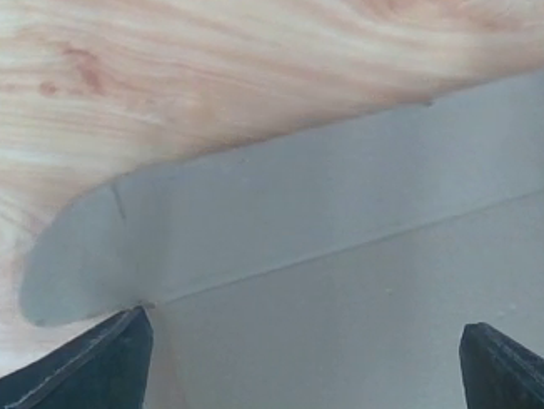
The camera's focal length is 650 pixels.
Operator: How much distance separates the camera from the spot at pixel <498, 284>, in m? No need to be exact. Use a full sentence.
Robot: The camera is separated from the spot at pixel <498, 284> by 0.32 metres.
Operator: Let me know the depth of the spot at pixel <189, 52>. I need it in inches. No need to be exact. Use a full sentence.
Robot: The depth of the spot at pixel <189, 52> is 13 inches.
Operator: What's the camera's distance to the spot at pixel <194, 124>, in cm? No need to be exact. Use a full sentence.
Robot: In this image, the depth of the spot at pixel <194, 124> is roughly 33 centimetres.
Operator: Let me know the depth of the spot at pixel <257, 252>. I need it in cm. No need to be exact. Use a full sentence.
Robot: The estimated depth of the spot at pixel <257, 252> from the camera is 31 centimetres.
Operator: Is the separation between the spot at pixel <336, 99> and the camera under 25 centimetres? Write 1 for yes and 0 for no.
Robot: 0
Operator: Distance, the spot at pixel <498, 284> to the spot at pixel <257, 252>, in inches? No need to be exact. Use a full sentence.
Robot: A string stretched from the spot at pixel <498, 284> to the spot at pixel <257, 252> would measure 5 inches.
